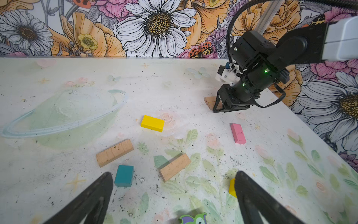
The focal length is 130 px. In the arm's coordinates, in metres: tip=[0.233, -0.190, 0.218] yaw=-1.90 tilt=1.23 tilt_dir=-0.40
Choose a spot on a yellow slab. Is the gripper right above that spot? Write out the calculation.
Yellow slab: pixel (152, 123)
Where the gripper would land: (151, 215)
Offset right in the image ≈ -0.020 m
Offset up in the image ≈ 0.185 m
Image right, in the arm's axes = (cos(yaw), sin(yaw)) = (cos(-1.90), sin(-1.90)) = (-0.323, -0.946)
Image up, in the arm's axes = (-sin(yaw), cos(yaw)) = (0.946, -0.323)
Move = offset right · image right + offset up · image up = -0.020 · (-0.323, -0.946) + 0.185 · (0.946, -0.323) = (0.181, -0.041) m
Goal = tip + move = (0.233, -0.190) + (0.181, -0.041) = (0.414, -0.231) m
Distance to move = √(0.181² + (-0.041)²) = 0.186 m
Lined up (within 0.02 m)? 0.186 ≥ 0.02, so no
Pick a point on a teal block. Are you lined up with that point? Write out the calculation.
Teal block: pixel (124, 175)
Where the gripper would land: (151, 215)
Offset right in the image ≈ -0.061 m
Offset up in the image ≈ 0.052 m
Image right, in the arm's axes = (cos(yaw), sin(yaw)) = (cos(-1.90), sin(-1.90)) = (-0.323, -0.946)
Image up, in the arm's axes = (-sin(yaw), cos(yaw)) = (0.946, -0.323)
Move = offset right · image right + offset up · image up = -0.061 · (-0.323, -0.946) + 0.052 · (0.946, -0.323) = (0.069, 0.041) m
Goal = tip + move = (0.233, -0.190) + (0.069, 0.041) = (0.302, -0.149) m
Distance to move = √(0.069² + 0.041²) = 0.080 m
Lined up (within 0.02 m)? 0.080 ≥ 0.02, so no
